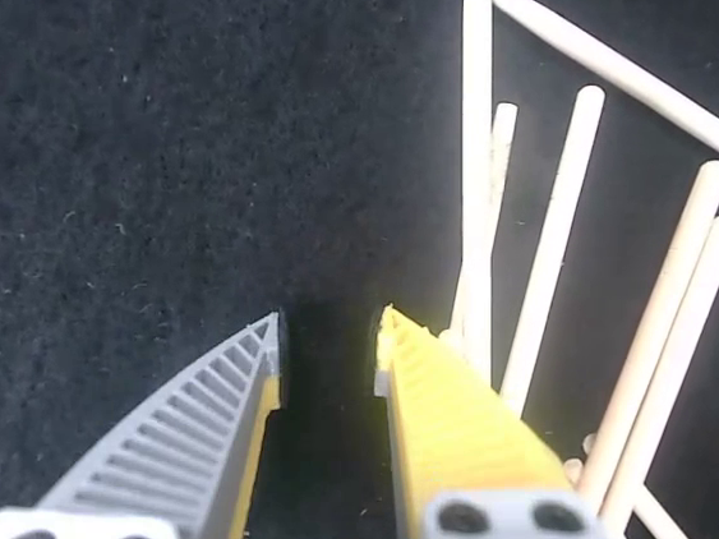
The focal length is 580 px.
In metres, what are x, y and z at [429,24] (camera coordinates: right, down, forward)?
(0.015, -0.053, 0.126)

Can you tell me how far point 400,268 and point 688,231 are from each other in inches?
2.42

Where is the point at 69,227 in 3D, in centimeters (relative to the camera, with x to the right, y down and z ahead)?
(-6.0, -0.9, 11.9)

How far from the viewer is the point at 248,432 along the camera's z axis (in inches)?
3.86

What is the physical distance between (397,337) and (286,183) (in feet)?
0.134

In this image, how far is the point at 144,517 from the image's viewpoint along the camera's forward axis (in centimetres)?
7.3

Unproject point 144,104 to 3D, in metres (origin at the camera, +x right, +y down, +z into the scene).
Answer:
(-0.045, -0.035, 0.120)

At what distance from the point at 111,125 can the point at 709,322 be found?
0.457ft

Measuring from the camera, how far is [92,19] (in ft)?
0.387

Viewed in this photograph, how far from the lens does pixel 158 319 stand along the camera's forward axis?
122mm

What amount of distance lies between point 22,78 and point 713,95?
0.493 feet

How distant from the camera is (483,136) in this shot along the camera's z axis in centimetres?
12.7

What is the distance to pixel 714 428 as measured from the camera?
0.138 meters

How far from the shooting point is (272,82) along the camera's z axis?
4.83 inches

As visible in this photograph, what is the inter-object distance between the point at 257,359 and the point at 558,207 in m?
0.073

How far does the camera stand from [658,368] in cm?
12.8

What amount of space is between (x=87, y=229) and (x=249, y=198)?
0.034m

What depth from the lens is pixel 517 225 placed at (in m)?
0.130
